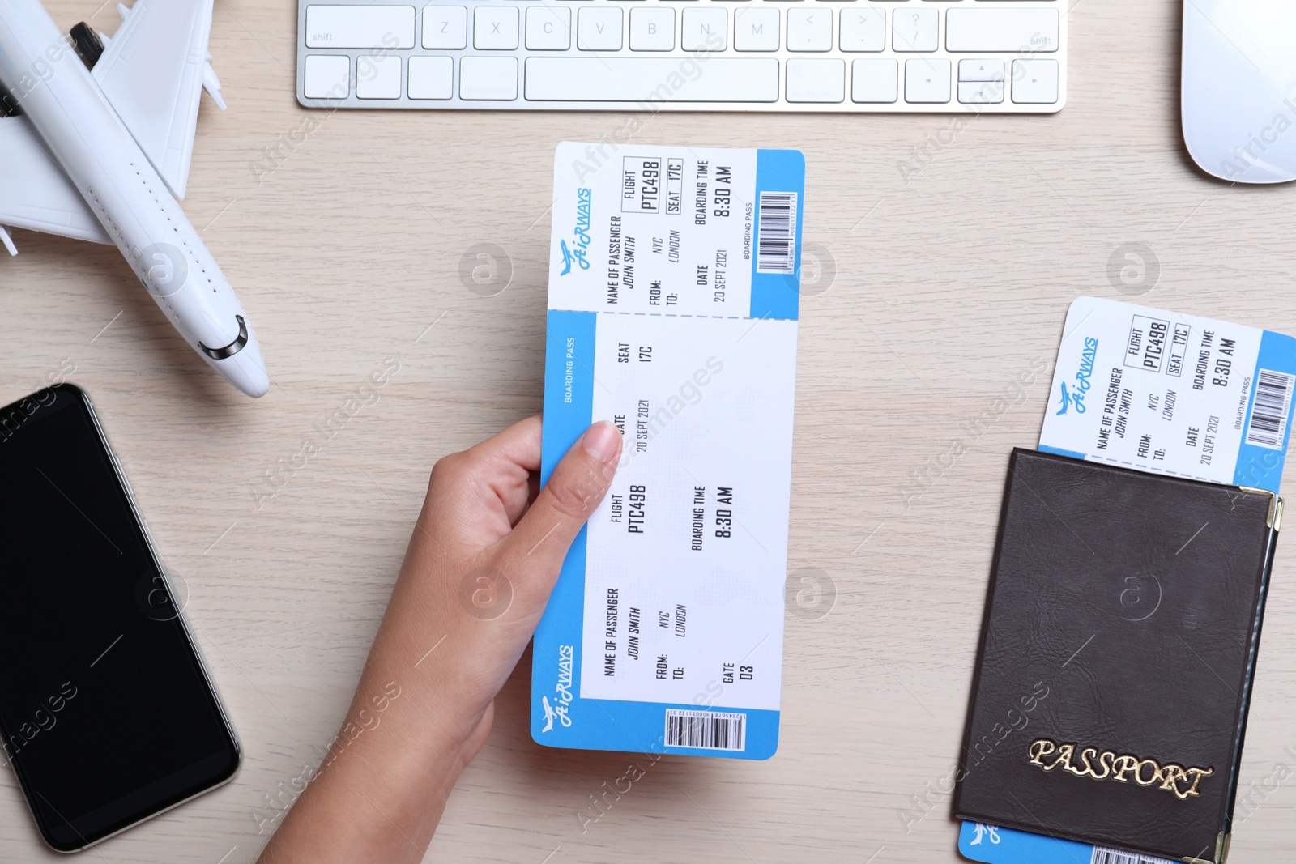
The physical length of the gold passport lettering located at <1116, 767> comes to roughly 7 centimetres.
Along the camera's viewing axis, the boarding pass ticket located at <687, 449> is 37 centimetres out.
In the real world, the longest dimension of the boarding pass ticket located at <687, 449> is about 21 centimetres.
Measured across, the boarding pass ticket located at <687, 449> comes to 8 centimetres.
